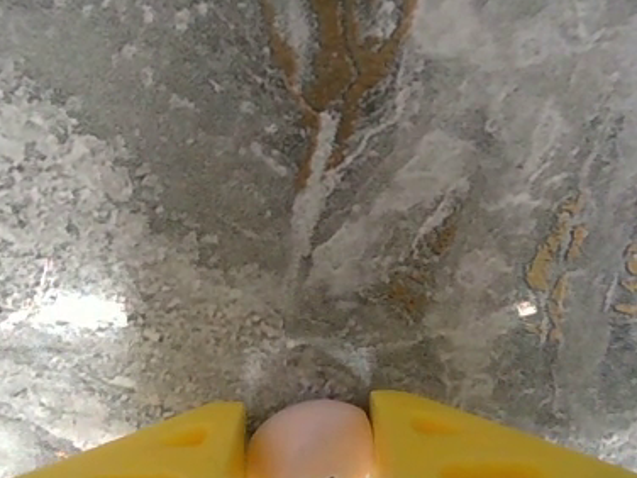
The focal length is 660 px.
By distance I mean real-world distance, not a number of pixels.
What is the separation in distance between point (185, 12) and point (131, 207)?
25 millimetres

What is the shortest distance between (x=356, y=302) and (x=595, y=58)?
41 mm

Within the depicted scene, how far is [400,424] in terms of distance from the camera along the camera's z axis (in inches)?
3.24

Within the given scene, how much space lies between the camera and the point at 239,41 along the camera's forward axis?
73 millimetres

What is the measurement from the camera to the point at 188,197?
8.1cm

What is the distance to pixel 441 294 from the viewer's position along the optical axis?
0.287 feet

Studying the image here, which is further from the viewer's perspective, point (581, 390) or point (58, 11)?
point (581, 390)

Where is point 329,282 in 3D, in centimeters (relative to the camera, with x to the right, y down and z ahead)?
(0.1, 0.5, 8.7)

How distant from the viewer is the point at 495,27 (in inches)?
2.83

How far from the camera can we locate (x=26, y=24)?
7.1cm

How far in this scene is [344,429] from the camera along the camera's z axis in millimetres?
91

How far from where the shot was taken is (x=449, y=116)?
7.6 cm

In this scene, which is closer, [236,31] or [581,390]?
[236,31]

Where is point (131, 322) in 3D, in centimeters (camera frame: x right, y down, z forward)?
(-2.5, 1.1, 9.0)

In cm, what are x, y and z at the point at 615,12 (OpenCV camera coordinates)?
(3.3, -2.5, 7.1)

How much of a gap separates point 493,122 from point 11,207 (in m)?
0.060

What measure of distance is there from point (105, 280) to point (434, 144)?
4.6 cm

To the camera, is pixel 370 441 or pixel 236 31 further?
pixel 370 441

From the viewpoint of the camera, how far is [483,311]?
0.291 ft

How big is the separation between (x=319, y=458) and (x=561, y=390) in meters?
0.035

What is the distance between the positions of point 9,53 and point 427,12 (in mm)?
48
